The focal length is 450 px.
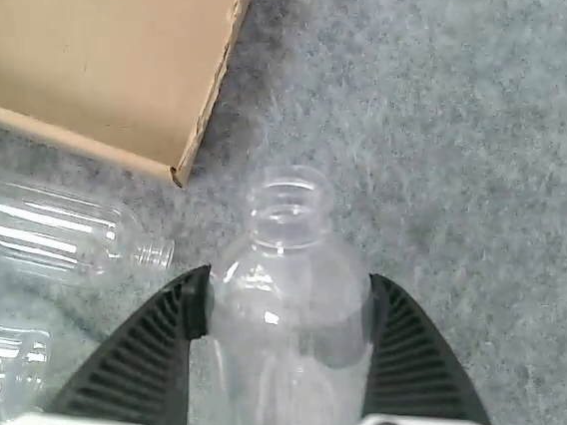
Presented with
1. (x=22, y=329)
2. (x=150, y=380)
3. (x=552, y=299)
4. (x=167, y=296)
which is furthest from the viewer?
(x=552, y=299)

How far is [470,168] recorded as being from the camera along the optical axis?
0.241m

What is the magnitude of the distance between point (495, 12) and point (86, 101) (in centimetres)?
22.0

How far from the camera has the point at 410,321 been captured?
0.110 meters

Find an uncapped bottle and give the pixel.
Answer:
[288,221]

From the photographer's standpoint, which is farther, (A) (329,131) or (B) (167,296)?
(A) (329,131)

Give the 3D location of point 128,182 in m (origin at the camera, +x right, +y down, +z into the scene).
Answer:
(-0.077, -0.015, 0.221)

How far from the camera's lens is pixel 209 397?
216 millimetres

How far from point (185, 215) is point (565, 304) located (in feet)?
0.680

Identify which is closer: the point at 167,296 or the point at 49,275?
the point at 167,296

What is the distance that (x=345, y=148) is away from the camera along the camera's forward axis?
234 millimetres

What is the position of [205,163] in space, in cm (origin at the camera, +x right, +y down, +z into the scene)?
(-3.9, -2.5, 22.6)

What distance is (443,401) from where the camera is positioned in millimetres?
85

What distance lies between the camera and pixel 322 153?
9.16 inches

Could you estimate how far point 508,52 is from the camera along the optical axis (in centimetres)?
24.6

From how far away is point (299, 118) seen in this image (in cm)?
23.2

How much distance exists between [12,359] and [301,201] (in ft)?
0.515

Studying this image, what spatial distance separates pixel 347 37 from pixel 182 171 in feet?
0.370
